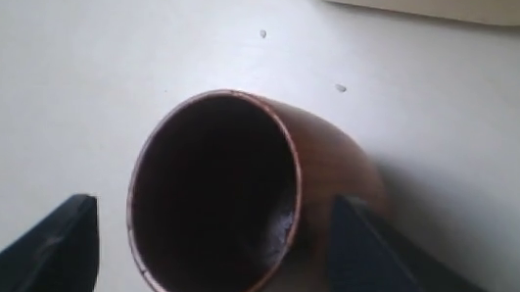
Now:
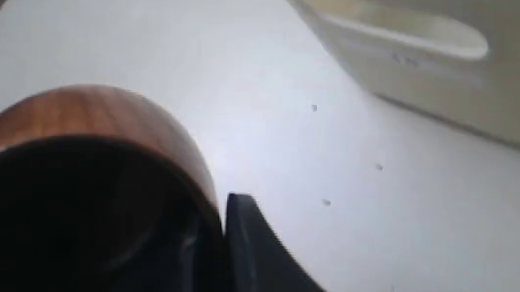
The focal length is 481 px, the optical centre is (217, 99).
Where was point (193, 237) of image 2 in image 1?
on the gripper
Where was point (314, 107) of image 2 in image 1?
[263, 33]
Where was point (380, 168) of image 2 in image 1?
[343, 87]
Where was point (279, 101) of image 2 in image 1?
[225, 35]
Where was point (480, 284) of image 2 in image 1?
[473, 204]
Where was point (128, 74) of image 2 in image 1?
[69, 40]
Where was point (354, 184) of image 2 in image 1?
[316, 112]
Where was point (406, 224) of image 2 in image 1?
[379, 148]
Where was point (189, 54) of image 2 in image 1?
[127, 3]
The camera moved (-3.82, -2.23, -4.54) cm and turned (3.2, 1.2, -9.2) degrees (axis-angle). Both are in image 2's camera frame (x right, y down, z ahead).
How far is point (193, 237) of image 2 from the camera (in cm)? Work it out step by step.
In image 1: it moves with the camera, so can't triangulate
Depth ≈ 9.3 cm
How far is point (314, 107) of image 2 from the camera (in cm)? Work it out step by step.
In image 1: (263, 33)
Lens distortion: small
Corrected for the turn = (263, 33) rotated by (-3.2, -1.2, 9.2) degrees = (260, 67)
Shift in x = 260 − 314 = -54 px
Pixels from centre = 260 − 217 = 43 px
Depth = (focal length × move right − pixels from centre × move ahead) / shift = (481 × (-3.82) − 43 × (-4.54)) / (-54) = (-1837.42 − (-195.22)) / (-54) = -1642.2 / (-54) = 30.4 cm
